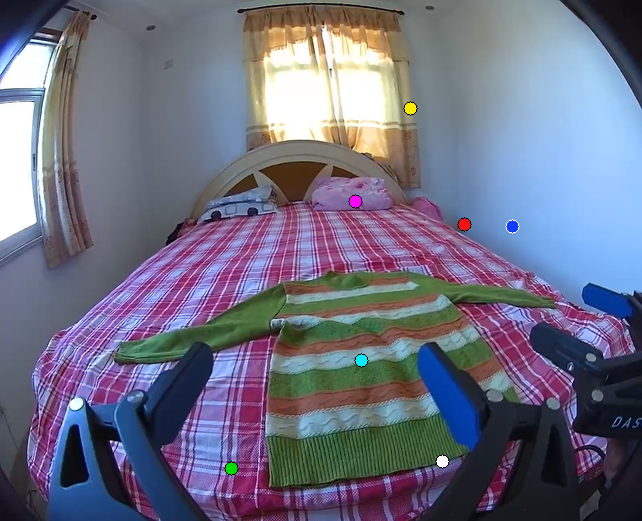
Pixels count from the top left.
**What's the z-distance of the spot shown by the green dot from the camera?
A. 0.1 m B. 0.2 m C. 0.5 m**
B

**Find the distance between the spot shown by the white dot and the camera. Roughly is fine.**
0.2 m

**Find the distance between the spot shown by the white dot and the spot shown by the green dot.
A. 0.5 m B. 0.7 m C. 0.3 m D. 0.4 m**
C

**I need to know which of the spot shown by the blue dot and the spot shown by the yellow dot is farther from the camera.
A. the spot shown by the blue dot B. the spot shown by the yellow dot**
B

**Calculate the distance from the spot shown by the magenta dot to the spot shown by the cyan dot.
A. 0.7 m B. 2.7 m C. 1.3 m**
C

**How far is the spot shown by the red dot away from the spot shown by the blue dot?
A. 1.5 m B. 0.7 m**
B

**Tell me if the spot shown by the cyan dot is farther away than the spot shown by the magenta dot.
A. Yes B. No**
B

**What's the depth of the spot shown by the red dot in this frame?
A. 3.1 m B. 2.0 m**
B

